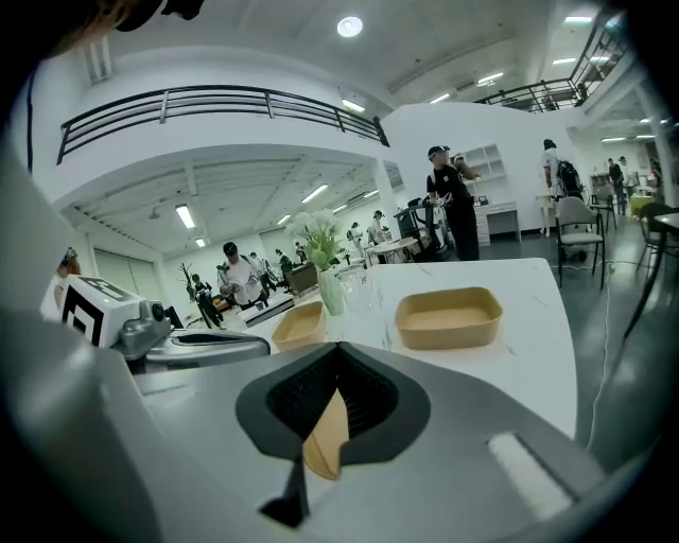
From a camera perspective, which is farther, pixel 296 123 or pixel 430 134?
pixel 430 134

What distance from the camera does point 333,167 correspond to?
3.402 m

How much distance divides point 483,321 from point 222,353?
1.161ft

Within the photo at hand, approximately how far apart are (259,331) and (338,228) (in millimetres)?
403

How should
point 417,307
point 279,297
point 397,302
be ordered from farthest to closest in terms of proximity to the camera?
point 279,297 → point 397,302 → point 417,307

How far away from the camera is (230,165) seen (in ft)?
6.601

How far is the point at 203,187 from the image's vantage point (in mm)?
2135

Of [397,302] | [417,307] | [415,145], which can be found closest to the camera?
[417,307]

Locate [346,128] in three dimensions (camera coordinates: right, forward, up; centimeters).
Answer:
(12.4, 274.9, 285.5)

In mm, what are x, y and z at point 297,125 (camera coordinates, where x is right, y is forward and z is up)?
(-637, 1900, 2087)

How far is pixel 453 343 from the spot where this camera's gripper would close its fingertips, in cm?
20.5

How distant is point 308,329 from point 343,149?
304.9cm

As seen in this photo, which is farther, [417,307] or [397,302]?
[397,302]

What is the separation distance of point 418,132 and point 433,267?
13.522 ft

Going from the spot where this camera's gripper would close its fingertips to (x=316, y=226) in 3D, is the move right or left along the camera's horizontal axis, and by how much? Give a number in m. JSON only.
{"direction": "left", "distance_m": 0.054}

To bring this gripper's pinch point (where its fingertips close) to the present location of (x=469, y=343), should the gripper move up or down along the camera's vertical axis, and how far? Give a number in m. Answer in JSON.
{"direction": "down", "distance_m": 0.060}

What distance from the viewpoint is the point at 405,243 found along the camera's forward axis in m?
1.708

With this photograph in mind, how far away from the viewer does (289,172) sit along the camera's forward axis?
299.7 centimetres

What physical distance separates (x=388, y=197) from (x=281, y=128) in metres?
2.425

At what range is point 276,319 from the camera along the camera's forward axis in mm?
515

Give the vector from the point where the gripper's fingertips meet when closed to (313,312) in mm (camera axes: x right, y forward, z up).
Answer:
(-69, 334, -78)

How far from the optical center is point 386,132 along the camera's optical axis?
3.427 m

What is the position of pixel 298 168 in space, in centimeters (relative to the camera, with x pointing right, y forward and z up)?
(-82.0, 282.3, 192.2)

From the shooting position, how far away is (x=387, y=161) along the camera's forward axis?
338.7cm

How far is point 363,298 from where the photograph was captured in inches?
16.05

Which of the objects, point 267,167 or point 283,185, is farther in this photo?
point 283,185

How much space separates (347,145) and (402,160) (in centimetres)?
170.1
